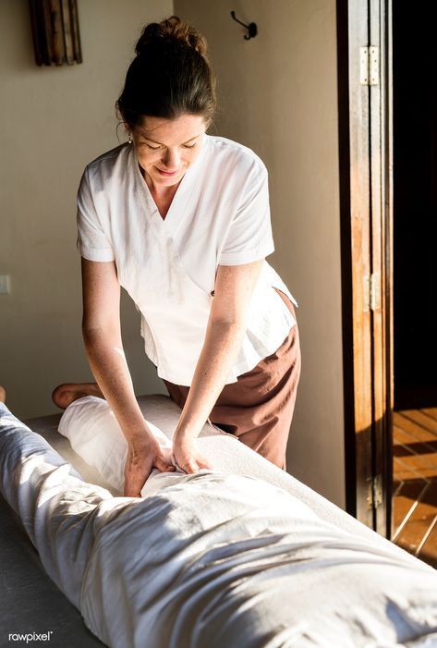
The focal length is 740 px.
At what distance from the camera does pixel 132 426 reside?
1.68 meters

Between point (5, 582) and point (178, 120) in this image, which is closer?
point (5, 582)

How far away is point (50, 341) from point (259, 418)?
1.77 metres

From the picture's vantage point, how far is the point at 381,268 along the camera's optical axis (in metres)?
2.32

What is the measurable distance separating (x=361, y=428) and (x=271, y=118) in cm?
114

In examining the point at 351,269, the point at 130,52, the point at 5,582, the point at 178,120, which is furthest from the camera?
the point at 130,52

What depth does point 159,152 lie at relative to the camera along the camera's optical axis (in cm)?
160

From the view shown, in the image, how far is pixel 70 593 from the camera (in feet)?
3.94

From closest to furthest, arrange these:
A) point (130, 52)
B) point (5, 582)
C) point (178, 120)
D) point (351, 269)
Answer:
point (5, 582)
point (178, 120)
point (351, 269)
point (130, 52)

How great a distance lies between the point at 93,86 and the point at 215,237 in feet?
6.26

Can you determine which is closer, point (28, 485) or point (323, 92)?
point (28, 485)

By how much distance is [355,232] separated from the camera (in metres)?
2.26

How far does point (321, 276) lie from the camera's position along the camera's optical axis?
2.50 metres

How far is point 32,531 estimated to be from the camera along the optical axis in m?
1.38

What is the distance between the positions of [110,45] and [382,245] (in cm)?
179

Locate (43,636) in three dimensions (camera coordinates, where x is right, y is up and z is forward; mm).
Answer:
(-268, -479, 1135)

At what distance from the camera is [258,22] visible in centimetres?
265

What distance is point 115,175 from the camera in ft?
5.88

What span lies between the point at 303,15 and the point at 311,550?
74.7 inches

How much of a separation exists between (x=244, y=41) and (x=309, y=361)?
4.01 ft

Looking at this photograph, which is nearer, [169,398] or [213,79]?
[213,79]

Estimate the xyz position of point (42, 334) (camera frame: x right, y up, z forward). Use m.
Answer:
(-0.84, -0.05, 3.53)

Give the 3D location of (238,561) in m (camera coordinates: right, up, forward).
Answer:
(0.03, -0.32, 0.99)
